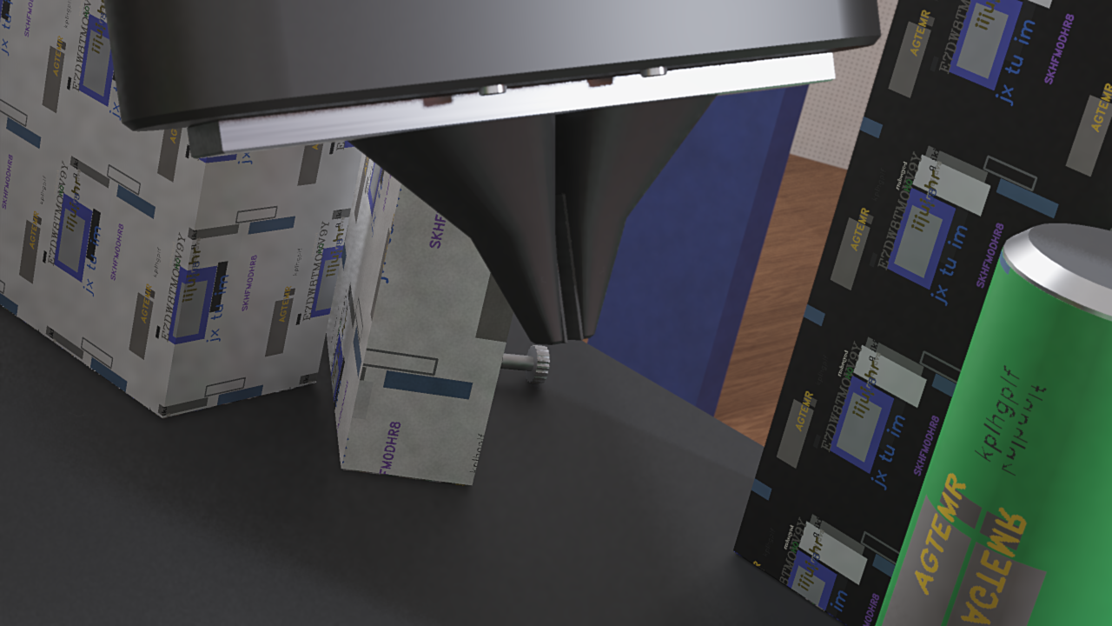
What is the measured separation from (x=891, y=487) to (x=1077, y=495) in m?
0.103

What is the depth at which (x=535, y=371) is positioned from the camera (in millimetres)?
612

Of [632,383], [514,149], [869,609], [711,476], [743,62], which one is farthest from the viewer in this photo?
[632,383]

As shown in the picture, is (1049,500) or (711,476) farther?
(711,476)

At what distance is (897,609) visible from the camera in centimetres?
43.7

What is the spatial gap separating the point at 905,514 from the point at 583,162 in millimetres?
183

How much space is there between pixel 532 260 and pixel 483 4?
0.049m

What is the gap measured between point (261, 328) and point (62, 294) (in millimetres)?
59

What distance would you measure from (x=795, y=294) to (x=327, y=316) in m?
2.197

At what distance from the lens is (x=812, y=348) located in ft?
1.692

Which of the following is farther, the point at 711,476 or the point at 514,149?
the point at 711,476

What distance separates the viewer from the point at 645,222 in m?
2.222

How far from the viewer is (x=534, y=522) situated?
53.3cm

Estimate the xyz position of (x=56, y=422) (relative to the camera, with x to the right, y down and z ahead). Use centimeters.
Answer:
(-13.4, 2.9, 52.3)

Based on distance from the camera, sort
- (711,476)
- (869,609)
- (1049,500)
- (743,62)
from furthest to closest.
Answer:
1. (711,476)
2. (869,609)
3. (1049,500)
4. (743,62)

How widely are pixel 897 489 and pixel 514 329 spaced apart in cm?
18.9

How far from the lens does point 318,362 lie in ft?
1.895

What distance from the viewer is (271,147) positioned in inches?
13.10

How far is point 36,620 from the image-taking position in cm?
43.6

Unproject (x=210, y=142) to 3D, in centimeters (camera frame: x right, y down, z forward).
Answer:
(-5.9, -2.9, 33.3)

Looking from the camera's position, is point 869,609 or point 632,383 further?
point 632,383

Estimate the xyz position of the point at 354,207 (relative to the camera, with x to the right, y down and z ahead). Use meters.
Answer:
(-0.062, -0.032, 0.594)

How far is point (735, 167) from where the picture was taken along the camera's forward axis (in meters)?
2.127
